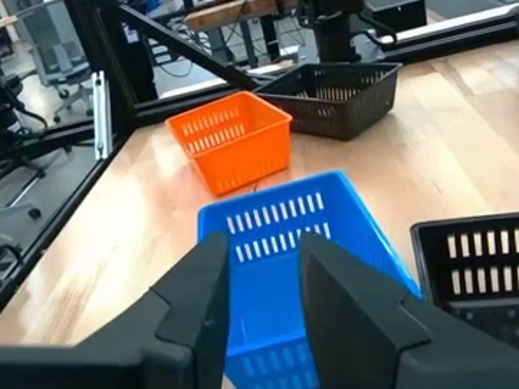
Could you estimate how far the blue basket at pixel (314, 204) is from the fingertips of the gripper? Reply in plain English.
The blue basket at pixel (314, 204) is located 25.5 cm from the end effector's fingertips.
distance from fingertips to the orange basket at pixel (240, 144)? Reply in plain English.
Straight-line range from the fingertips to the orange basket at pixel (240, 144): 37.2 cm.
aligned with the black basket at pixel (329, 108) within 5 cm?
no
